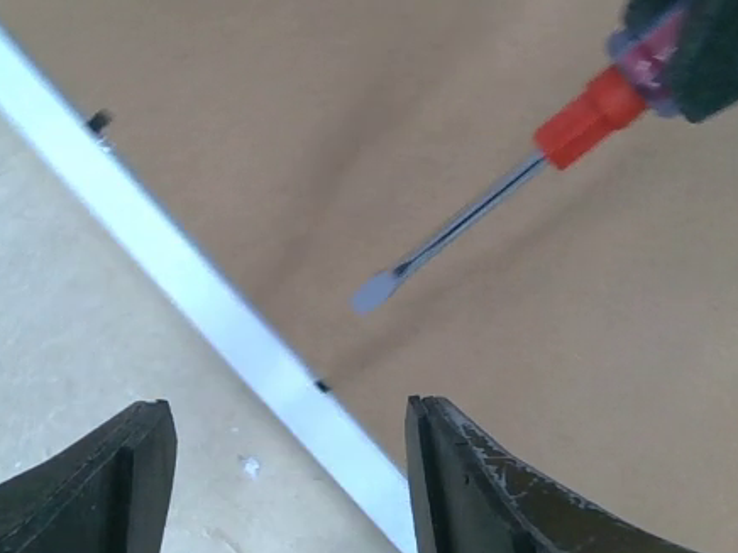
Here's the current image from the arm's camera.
> How far is the screwdriver displaced sideways from the gripper fingers, in metres? Round it. Just the number. Positive means left.
-0.06
> Along the approach axis only, how far from the fingertips to the screwdriver, in metres? Round it. Just the number.
0.04
